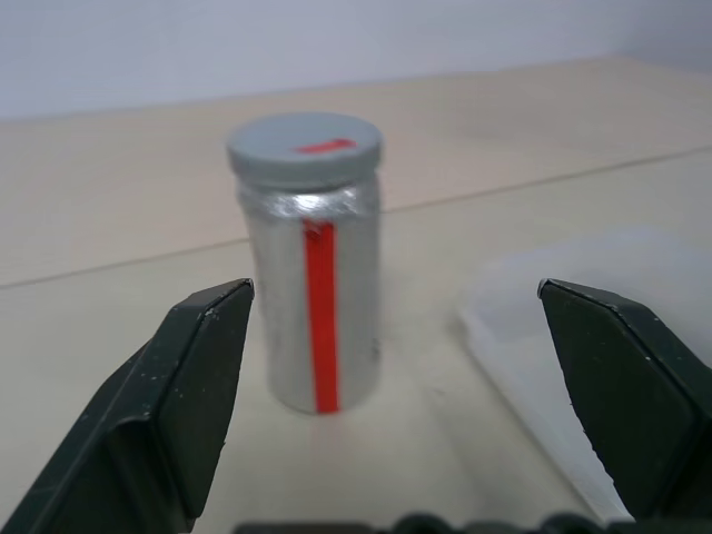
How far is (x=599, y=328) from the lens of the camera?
3.14 inches

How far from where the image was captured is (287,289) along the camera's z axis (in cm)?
15.1

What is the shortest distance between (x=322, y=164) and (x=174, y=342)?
0.256ft

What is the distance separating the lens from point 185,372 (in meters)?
0.065

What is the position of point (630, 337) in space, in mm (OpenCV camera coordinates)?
(45, 11, 71)

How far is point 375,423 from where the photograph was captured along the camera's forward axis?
175 millimetres

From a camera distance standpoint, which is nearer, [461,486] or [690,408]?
[690,408]

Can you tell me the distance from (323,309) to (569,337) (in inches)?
3.34

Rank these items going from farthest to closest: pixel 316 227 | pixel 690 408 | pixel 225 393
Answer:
pixel 316 227 → pixel 225 393 → pixel 690 408

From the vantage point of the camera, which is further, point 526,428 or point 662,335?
point 526,428

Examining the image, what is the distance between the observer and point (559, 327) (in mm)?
95

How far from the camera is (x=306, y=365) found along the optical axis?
16.8cm

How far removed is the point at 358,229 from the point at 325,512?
9.5cm

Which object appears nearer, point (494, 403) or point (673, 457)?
point (673, 457)

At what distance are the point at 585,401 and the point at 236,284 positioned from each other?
7.5 centimetres

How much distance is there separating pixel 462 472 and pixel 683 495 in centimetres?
10.2

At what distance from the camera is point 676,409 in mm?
62

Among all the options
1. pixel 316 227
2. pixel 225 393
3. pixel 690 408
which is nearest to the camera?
pixel 690 408

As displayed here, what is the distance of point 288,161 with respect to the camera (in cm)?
13.0

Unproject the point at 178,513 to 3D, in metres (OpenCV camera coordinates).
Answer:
(-0.027, 0.038, 0.067)

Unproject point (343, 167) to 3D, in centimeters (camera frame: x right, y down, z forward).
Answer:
(-0.4, -3.1, 13.4)

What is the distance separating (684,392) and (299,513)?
12.3cm

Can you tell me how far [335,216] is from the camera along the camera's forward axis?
0.138 m
